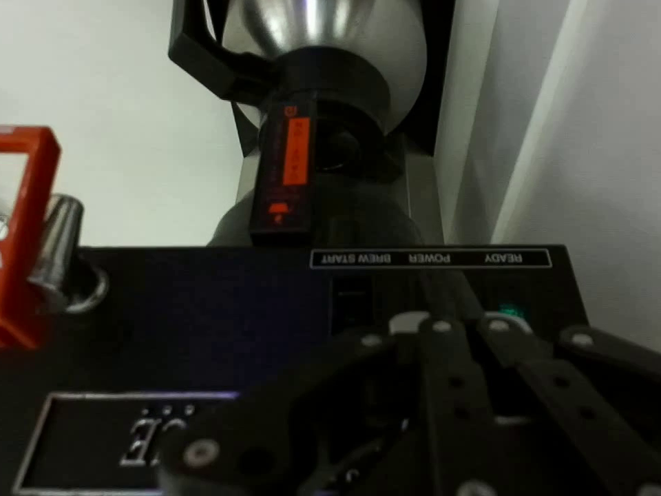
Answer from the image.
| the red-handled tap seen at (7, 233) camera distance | 14.2 centimeters. |
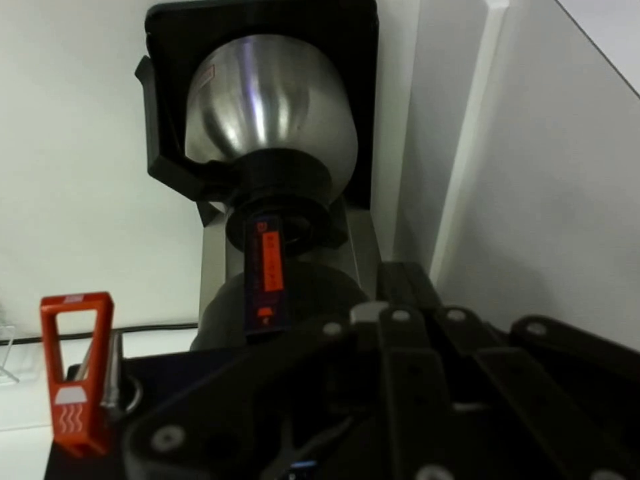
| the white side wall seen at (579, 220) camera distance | 27.9 centimeters. |
